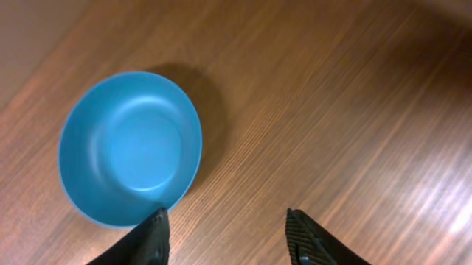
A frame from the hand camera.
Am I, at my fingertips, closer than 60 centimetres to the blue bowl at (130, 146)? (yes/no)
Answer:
yes
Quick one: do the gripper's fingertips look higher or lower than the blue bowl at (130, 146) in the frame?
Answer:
lower
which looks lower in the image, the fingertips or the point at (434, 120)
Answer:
the fingertips
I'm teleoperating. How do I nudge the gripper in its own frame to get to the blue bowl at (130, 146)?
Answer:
15.4 centimetres left, 9.3 centimetres down, 23.7 centimetres forward
